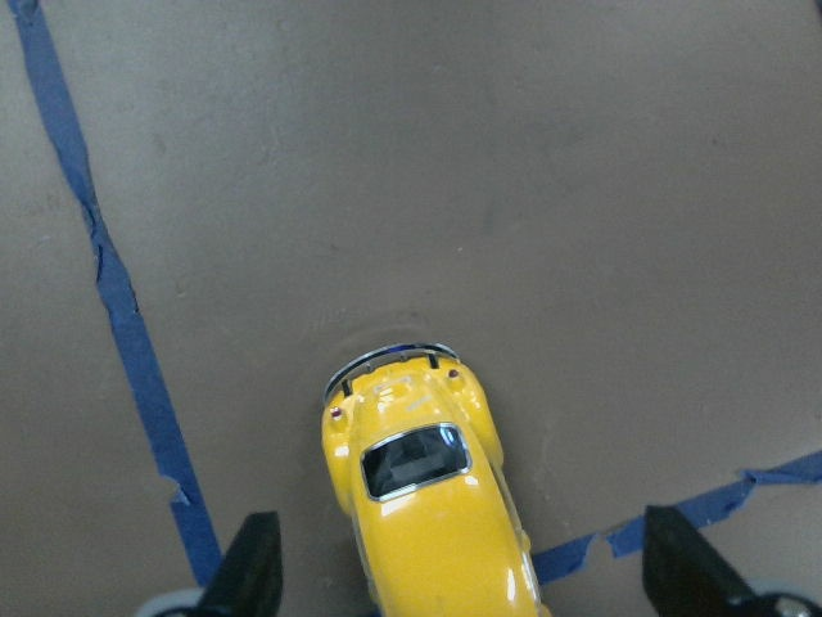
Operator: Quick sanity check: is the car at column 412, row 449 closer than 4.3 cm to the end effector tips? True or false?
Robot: True.
